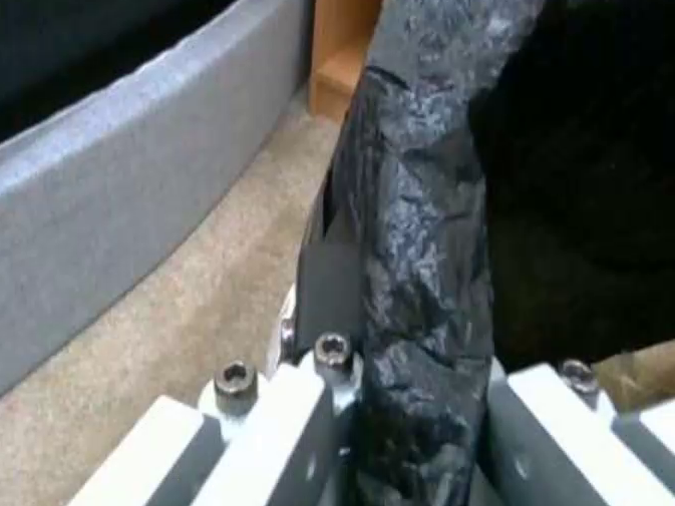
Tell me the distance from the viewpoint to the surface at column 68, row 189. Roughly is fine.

48 centimeters

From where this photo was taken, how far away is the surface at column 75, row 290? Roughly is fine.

53 centimeters

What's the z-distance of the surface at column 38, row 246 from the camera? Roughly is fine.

47 centimeters

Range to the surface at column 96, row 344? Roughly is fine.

55 centimeters

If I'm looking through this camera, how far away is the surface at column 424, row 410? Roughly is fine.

9 centimeters

